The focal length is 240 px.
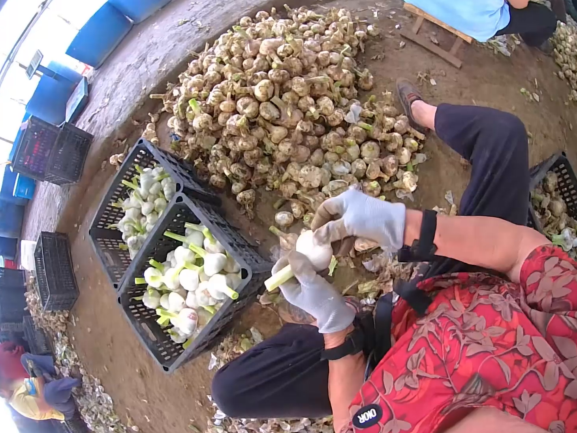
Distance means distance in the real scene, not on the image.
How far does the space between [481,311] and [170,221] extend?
69.3 centimetres

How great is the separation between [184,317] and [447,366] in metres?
0.554

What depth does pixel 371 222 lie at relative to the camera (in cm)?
29.4

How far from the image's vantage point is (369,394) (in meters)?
0.227

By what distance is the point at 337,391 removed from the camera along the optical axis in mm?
300

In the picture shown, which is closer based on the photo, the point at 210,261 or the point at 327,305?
the point at 327,305

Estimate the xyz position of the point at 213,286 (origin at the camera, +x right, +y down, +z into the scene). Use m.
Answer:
(-0.172, 0.160, 0.522)

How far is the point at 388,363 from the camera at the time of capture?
25.4 centimetres

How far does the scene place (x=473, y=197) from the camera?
333mm

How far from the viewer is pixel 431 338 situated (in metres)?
0.233

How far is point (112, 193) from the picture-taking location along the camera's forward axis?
0.668m

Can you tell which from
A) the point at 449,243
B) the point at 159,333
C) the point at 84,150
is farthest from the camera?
the point at 84,150

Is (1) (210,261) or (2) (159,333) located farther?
(2) (159,333)

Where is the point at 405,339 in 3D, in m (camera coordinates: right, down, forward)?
(0.158, 0.167, 0.272)

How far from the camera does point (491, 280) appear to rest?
11.10 inches

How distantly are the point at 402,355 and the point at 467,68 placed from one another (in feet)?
3.159

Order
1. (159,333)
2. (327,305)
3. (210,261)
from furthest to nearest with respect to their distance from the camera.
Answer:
(159,333), (210,261), (327,305)

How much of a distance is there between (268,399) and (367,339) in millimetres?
190

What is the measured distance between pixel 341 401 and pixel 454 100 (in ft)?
2.959

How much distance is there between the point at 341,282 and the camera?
2.172 feet

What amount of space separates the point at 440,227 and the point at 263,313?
1.904ft

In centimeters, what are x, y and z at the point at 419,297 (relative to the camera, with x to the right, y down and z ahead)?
(21.9, 13.7, 35.1)
